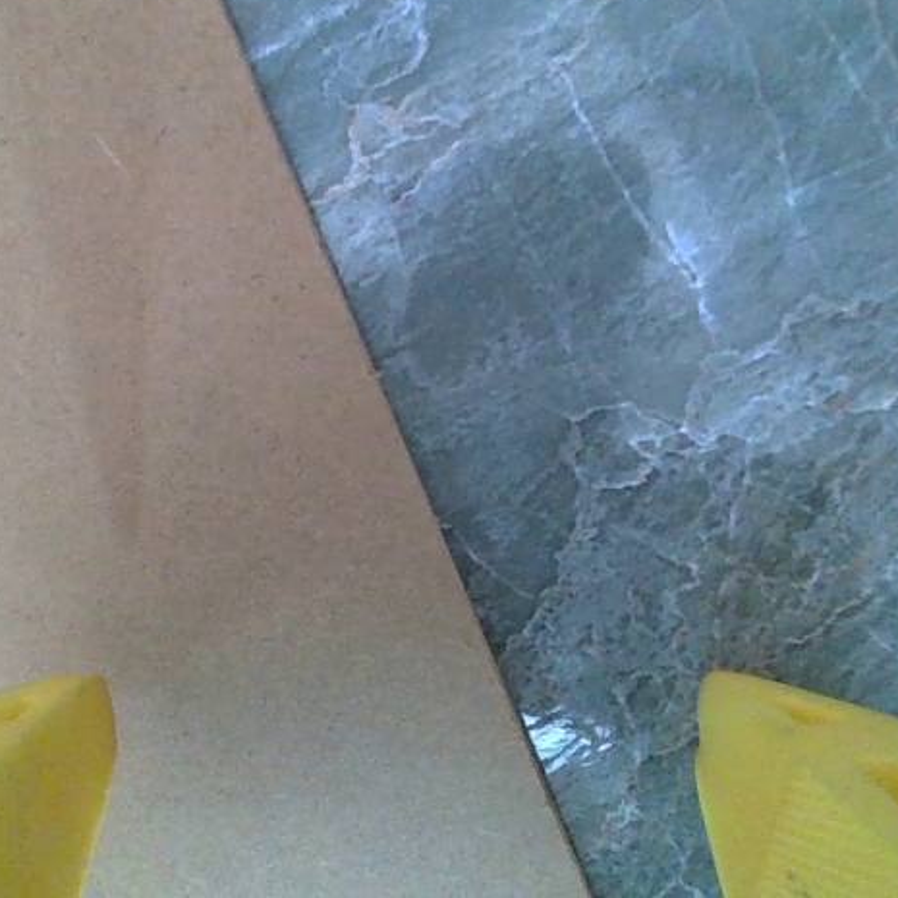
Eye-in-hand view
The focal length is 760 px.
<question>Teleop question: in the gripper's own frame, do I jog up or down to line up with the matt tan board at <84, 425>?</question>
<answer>up</answer>
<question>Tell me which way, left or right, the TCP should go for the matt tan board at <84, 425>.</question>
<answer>left</answer>
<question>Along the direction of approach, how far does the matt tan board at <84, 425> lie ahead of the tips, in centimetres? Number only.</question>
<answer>1.6</answer>
